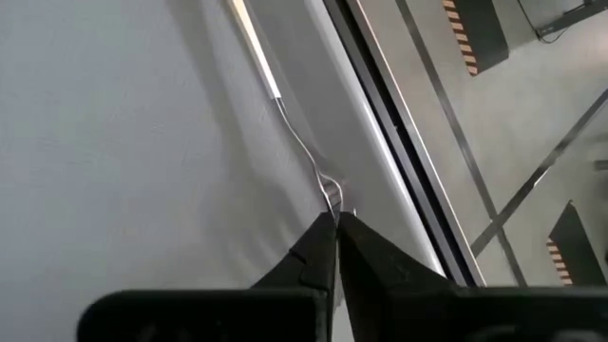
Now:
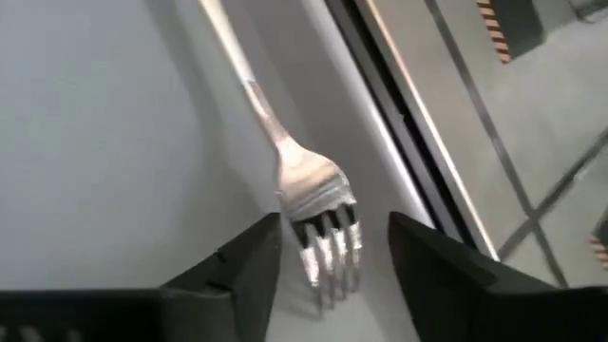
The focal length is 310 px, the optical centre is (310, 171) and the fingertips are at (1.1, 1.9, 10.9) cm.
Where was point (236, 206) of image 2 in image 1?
[261, 209]
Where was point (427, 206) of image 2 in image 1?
[418, 209]
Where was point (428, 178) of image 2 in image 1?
[419, 183]
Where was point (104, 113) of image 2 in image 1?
[144, 122]
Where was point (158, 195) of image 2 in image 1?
[192, 197]
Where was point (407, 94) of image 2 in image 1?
[400, 108]
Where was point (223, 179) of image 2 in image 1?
[249, 184]
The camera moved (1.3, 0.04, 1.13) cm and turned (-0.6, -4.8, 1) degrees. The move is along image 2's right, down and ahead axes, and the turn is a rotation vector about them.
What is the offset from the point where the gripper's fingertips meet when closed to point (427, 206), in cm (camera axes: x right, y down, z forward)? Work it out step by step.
Same point in image 1: (418, 209)
Lens distortion: small
Corrected for the turn = (418, 209) rotated by (0.6, 4.8, -1) degrees = (449, 205)
Shift in x = 449 - 427 = 22 px
Pixels from centre = 449 - 310 = 139 px
Depth = (focal length · move right - pixels from centre · move ahead) / shift = (310 · 1.3 - 139 · 1.13) / 22 = (403 - 157.07) / 22 = 245.93 / 22 = 11.2 cm
Right of the camera = (x - centre x) · depth / focal length = (427 - 310) · 11.2 / 310 = 4.2 cm
Down from the camera = (y - centre y) · depth / focal length = (206 - 171) · 11.2 / 310 = 1.3 cm
Offset = (right, down, depth) - fingertips = (4.2, 1.3, 11.2) - (1.1, 1.9, 10.9) = (3.1, -0.6, 0.3) cm
Would closing now pinch that exact spot? maybe
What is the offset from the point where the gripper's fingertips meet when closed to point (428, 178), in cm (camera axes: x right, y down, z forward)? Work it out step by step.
Same point in image 1: (419, 183)
Lens distortion: small
Corrected for the turn = (419, 183) rotated by (0.6, 4.8, -1) degrees = (449, 178)
Shift in x = 449 - 428 = 21 px
Pixels from centre = 449 - 310 = 139 px
Depth = (focal length · move right - pixels from centre · move ahead) / shift = (310 · 1.3 - 139 · 1.13) / 21 = (403 - 157.07) / 21 = 245.93 / 21 = 11.7 cm
Right of the camera = (x - centre x) · depth / focal length = (428 - 310) · 11.7 / 310 = 4.5 cm
Down from the camera = (y - centre y) · depth / focal length = (178 - 171) · 11.7 / 310 = 0.3 cm
Offset = (right, down, depth) - fingertips = (4.5, 0.3, 11.7) - (1.1, 1.9, 10.9) = (3.4, -1.6, 0.8) cm
Would closing now pinch that exact spot? maybe
